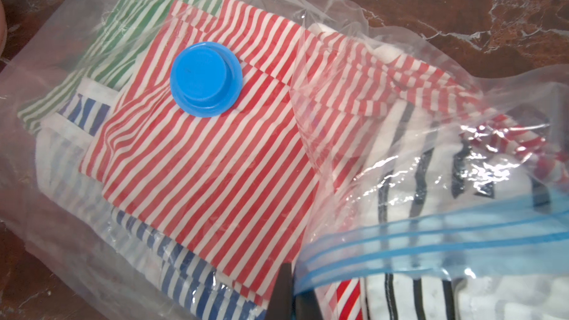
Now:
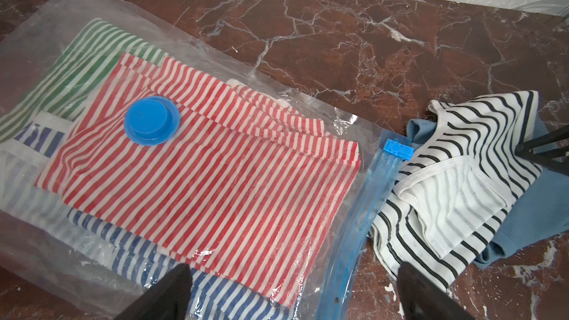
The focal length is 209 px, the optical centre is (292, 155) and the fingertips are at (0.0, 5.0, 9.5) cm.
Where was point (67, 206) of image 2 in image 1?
[109, 202]
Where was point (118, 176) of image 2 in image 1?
[168, 164]
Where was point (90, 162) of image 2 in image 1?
[134, 143]
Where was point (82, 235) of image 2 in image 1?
[128, 240]
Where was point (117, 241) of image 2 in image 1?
[167, 254]
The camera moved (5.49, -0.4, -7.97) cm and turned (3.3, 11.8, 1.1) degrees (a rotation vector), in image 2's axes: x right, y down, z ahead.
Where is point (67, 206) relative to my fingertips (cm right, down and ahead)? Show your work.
Same point in image 1: (109, 202)
Lens distortion: small
With the camera's turn undone = (109, 202) rotated by (-3.3, -11.8, -1.1) degrees = (11, 234)
Parallax in x = 11 - 67 = -56 px
Pixels from centre = 11 - 292 = -281 px
Depth = (focal length · move right - pixels from centre · move ahead) / parallax = (209 · 5.49 - (-281) · (-7.97)) / (-56) = (1147.41 - 2239.57) / (-56) = -1092.16 / (-56) = 19.5 cm
Right of the camera ≈ -21.0 cm
Down from the camera ≈ 4.5 cm
From the fingertips = (right, down, depth) - fingertips = (-21.0, 4.5, 19.5) - (0.0, 5.0, 9.5) = (-21.0, -0.5, 10.0) cm
Between the fingers? no
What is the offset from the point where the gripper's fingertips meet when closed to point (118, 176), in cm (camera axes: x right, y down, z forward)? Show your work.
Same point in image 1: (168, 164)
Lens distortion: small
With the camera's turn undone = (168, 164) rotated by (-3.3, -11.8, -1.1) degrees = (100, 182)
Parallax in x = 100 - 118 = -18 px
Pixels from centre = 100 - 292 = -192 px
Depth = (focal length · move right - pixels from centre · move ahead) / parallax = (209 · 5.49 - (-192) · (-7.97)) / (-18) = (1147.41 - 1530.24) / (-18) = -382.83 / (-18) = 21.3 cm
Right of the camera = (x - centre x) · depth / focal length = (118 - 292) · 21.3 / 209 = -17.7 cm
Down from the camera = (y - centre y) · depth / focal length = (176 - 155) · 21.3 / 209 = 2.1 cm
From the fingertips = (right, down, depth) - fingertips = (-17.7, 2.1, 21.3) - (0.0, 5.0, 9.5) = (-17.7, -2.9, 11.8) cm
Between the fingers? no
